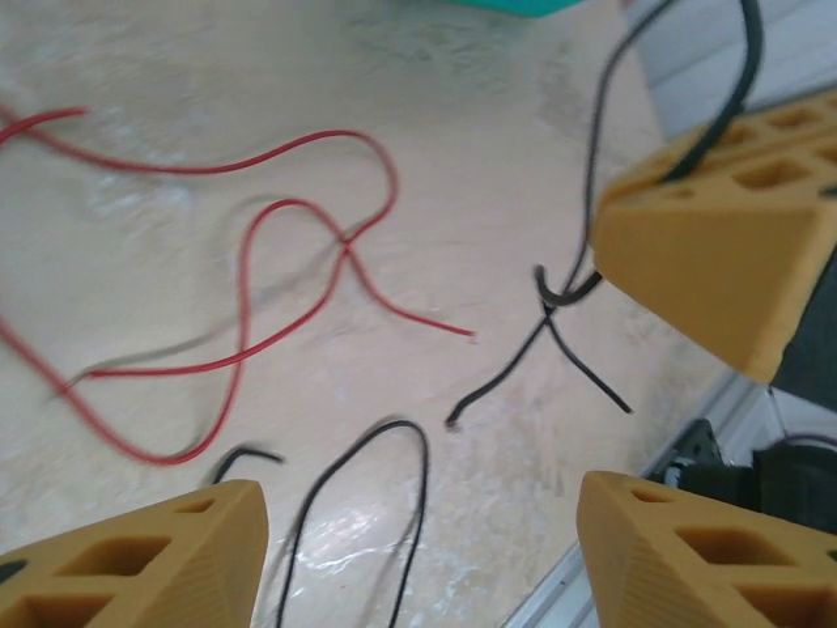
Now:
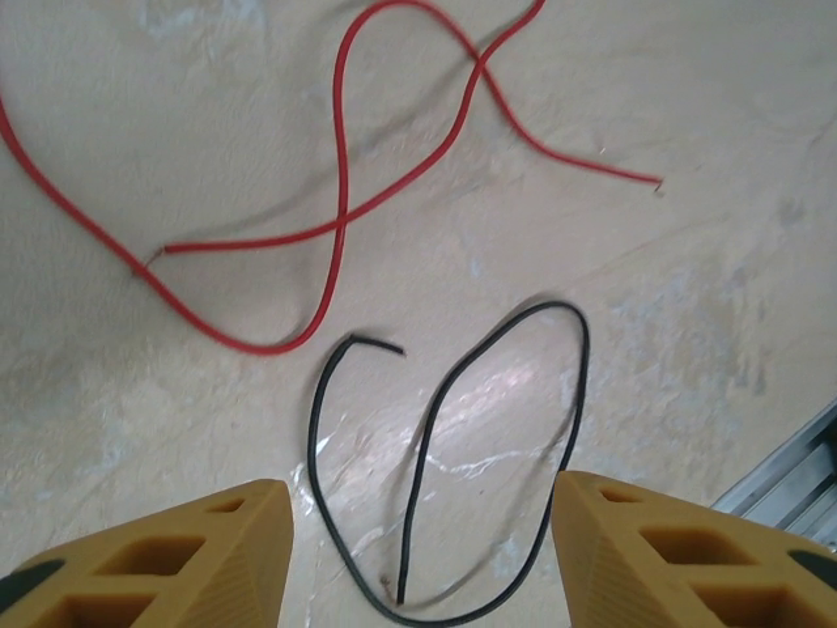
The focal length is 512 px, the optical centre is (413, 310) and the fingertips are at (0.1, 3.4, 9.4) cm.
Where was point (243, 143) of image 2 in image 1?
[163, 293]
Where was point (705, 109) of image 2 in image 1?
[504, 283]
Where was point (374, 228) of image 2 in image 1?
[262, 362]
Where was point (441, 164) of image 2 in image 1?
[317, 315]
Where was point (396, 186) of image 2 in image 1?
[285, 331]
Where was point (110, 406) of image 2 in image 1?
[14, 513]
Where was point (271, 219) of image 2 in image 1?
[179, 352]
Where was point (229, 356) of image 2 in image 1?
[132, 466]
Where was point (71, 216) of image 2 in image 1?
[9, 344]
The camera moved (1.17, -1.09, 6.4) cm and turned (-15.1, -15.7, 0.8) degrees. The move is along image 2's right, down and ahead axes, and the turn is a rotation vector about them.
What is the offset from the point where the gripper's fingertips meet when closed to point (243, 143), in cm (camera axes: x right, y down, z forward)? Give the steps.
Same point in image 1: (163, 293)
Lens distortion: small
Without the rotation = (163, 293) rotated by (15.1, 15.7, -0.8) degrees = (313, 163)
Parallax in x = 313 - 243 = 70 px
Pixels from centre = 313 - 413 = -100 px
Depth = (focal length × move right - pixels from centre × move ahead) / parallax = (512 × 1.17 - (-100) × 6.4) / 70 = (599.04 - (-640)) / 70 = 1239.04 / 70 = 17.7 cm
Right of the camera = (x - centre x) × depth / focal length = (243 - 413) × 17.7 / 512 = -5.9 cm
Down from the camera = (y - centre y) × depth / focal length = (143 - 310) × 17.7 / 512 = -5.8 cm
From the fingertips = (right, down, depth) - fingertips = (-5.9, -5.8, 17.7) - (0.1, 3.4, 9.4) = (-6.0, -9.2, 8.3) cm
Between the fingers? no
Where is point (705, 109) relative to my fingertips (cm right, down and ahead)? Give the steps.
Same point in image 1: (504, 283)
Lens distortion: small, but the point shifts too little to triangulate reliably
Depth by eye ≈ 26.4 cm
Right of the camera ≈ 15.3 cm
Down from the camera ≈ -10.5 cm
From the fingertips = (right, down, depth) - fingertips = (15.3, -10.5, 26.4) - (0.1, 3.4, 9.4) = (15.2, -13.9, 17.0) cm
Between the fingers? no
